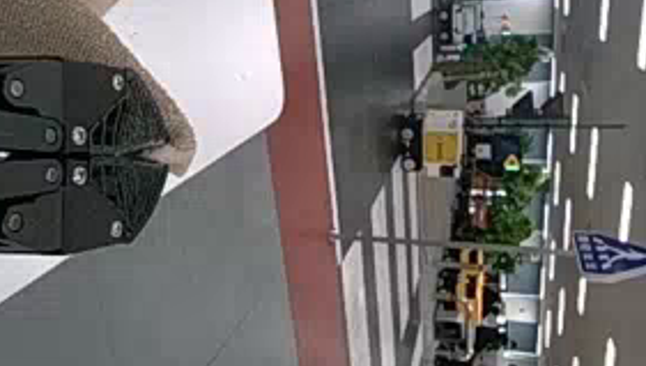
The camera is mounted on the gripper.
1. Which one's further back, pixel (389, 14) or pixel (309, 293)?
pixel (389, 14)
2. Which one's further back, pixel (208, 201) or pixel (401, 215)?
pixel (401, 215)
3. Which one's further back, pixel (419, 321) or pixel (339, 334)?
pixel (419, 321)
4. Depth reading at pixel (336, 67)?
about 11.7 feet
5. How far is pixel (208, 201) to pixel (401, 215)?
about 13.2 feet
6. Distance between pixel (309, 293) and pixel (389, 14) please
about 10.6 feet
